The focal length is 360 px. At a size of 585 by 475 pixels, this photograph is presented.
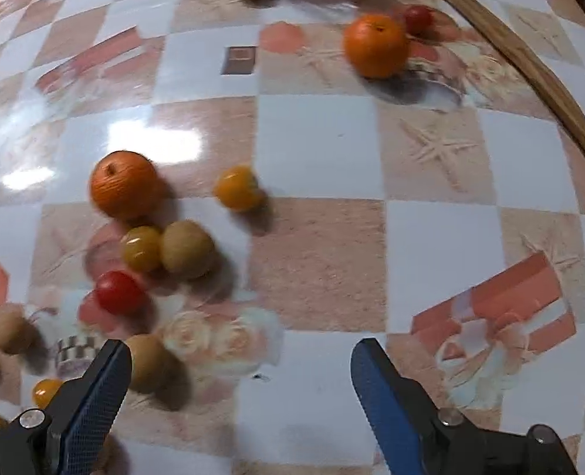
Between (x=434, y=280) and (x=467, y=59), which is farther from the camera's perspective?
(x=467, y=59)

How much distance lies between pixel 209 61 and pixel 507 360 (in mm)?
238

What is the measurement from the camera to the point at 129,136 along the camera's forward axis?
19.1cm

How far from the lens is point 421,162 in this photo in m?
0.18

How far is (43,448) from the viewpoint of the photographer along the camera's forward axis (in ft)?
0.18

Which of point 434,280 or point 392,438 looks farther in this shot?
point 434,280

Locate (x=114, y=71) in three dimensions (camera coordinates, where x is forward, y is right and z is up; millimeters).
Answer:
(208, -118, 117)

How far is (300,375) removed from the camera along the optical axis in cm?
15.3

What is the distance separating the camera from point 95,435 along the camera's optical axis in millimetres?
72

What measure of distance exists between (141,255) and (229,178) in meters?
0.05

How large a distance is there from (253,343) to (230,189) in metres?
0.07

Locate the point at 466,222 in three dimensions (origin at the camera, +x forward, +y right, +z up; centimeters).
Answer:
(16.9, 8.9, 0.8)

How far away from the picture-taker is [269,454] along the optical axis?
14.3 cm

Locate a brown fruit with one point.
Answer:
(148,362)

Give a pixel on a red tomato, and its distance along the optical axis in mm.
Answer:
(118, 292), 149 mm

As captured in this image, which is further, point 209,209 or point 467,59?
point 467,59

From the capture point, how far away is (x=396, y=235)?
0.554ft

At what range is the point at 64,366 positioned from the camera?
6.13 inches

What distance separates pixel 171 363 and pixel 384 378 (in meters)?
0.10
